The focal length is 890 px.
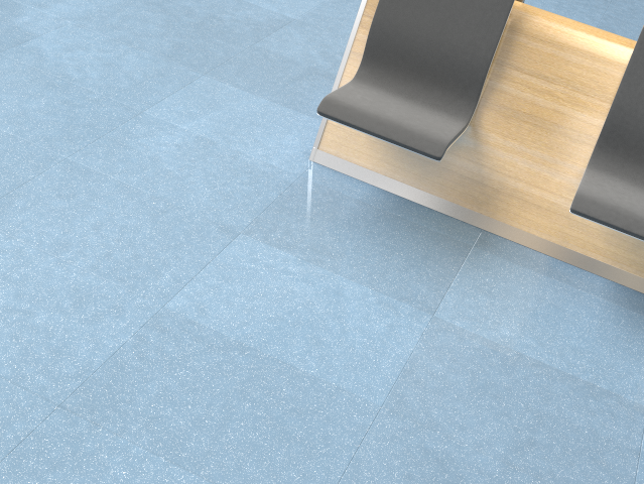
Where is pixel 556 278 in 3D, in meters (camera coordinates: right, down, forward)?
(0.88, 0.14, 3.31)

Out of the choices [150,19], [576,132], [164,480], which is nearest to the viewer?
[164,480]

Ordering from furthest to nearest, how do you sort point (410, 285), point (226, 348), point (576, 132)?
point (576, 132) → point (410, 285) → point (226, 348)

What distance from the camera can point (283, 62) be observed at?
14.5ft

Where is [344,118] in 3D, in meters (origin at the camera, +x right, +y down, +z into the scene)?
(0.08, -0.44, 3.20)

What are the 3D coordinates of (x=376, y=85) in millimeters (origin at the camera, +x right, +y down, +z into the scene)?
(213, -615, 3475)

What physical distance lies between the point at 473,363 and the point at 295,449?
706 mm

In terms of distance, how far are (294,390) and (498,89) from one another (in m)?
1.49

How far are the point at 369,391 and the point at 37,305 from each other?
1011 millimetres

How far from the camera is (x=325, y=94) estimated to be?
4208 millimetres

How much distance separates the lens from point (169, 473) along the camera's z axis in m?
2.29

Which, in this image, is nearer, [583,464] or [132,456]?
[132,456]

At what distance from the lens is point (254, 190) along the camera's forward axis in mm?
3421

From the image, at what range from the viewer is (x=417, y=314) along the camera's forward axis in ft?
9.81

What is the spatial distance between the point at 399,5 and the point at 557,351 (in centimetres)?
143

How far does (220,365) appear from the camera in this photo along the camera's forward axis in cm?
263

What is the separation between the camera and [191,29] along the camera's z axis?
452 cm

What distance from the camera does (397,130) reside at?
3163 mm

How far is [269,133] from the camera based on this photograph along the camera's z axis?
150 inches

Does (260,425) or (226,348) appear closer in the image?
(260,425)

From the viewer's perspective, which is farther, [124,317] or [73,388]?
[124,317]

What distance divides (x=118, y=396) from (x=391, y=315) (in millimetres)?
937

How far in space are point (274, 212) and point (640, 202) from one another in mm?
1314
